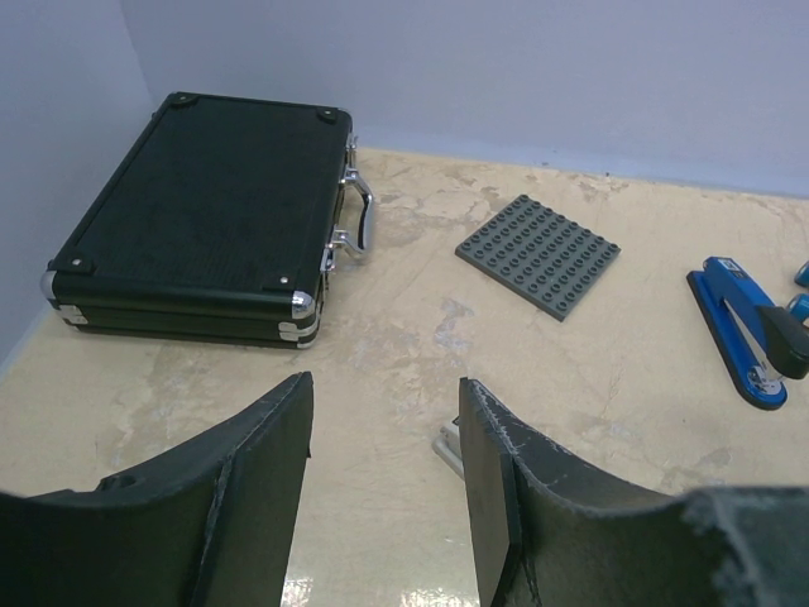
Ignore everything else; how wide is the black case at pixel [209, 240] in inches?
=> 9.5in
Ignore everything else; how wide is the grey studded baseplate at pixel [529, 247] in inches?
=> 4.9in
Give me the range from the camera to the grey studded baseplate at pixel [529, 247]. I need it in inches.
=> 19.9in
Give me the depth of the blue stapler at pixel [762, 342]. I need it in inches.
=> 16.0in
